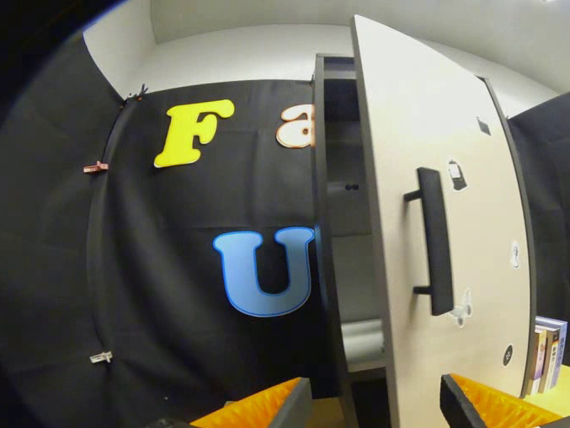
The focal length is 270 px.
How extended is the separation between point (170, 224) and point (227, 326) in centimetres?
42.4

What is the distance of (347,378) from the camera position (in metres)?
0.34

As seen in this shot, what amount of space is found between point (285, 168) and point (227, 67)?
26.72 inches

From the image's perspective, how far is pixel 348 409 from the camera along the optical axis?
340 mm

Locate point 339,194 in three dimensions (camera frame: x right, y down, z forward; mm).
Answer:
(143, -61, 705)

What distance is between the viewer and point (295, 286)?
2.737 feet

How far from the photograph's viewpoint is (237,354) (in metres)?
0.78

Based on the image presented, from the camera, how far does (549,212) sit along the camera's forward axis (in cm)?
75.6

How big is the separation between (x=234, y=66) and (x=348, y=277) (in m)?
1.15

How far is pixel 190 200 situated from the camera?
89.9 cm

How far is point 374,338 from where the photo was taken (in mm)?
481

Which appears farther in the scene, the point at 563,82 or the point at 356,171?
the point at 563,82

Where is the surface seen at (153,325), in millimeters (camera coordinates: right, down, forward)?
(-494, 398, 798)

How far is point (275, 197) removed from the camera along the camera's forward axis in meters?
0.92

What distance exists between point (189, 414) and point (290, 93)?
1.52 metres

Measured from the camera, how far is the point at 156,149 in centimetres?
94.4

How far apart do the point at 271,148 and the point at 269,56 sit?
61.2 centimetres

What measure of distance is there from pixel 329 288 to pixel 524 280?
1.111 ft

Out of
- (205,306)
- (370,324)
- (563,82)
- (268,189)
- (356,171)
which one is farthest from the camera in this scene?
(563,82)

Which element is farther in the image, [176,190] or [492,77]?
[492,77]

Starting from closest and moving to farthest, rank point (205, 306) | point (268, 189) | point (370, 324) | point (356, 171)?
point (370, 324)
point (356, 171)
point (205, 306)
point (268, 189)

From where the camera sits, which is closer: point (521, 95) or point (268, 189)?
point (268, 189)

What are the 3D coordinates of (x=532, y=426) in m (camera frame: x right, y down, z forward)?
(0.080, 0.086, 0.033)
